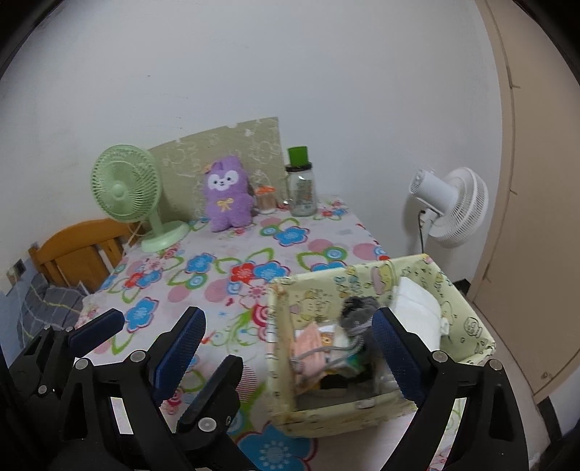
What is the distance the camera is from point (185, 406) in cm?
20.3

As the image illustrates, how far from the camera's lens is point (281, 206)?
0.699m

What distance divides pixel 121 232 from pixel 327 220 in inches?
29.06

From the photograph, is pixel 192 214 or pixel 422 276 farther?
pixel 192 214

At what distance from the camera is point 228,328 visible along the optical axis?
0.312m

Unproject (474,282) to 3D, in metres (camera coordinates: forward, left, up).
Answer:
(0.991, -1.126, -0.204)

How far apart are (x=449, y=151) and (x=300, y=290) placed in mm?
882

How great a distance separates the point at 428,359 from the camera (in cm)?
6.5

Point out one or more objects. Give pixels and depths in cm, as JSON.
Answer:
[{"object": "yellow cartoon-print fabric bin", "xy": [468, 319], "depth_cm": 15.4}]

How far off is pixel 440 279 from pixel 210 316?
0.333 m

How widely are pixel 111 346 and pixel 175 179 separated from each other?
552mm

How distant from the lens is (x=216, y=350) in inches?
10.98

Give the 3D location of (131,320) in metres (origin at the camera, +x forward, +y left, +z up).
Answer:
(0.337, 0.304, -0.140)

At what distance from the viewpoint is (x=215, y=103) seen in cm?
54.6

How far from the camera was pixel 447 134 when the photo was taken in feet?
2.065

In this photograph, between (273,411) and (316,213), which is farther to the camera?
(316,213)

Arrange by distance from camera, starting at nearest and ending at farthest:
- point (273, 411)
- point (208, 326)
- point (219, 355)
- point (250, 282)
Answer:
1. point (273, 411)
2. point (219, 355)
3. point (208, 326)
4. point (250, 282)

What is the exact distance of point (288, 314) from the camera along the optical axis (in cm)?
25.2
